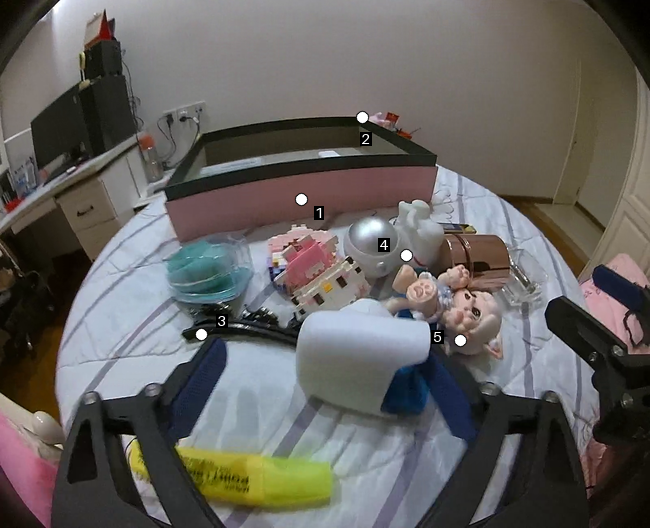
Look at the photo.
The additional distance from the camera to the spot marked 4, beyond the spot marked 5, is 43mm.
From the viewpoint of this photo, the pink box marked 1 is 225mm away.
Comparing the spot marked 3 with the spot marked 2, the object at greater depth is the spot marked 2.
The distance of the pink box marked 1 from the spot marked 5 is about 176mm.
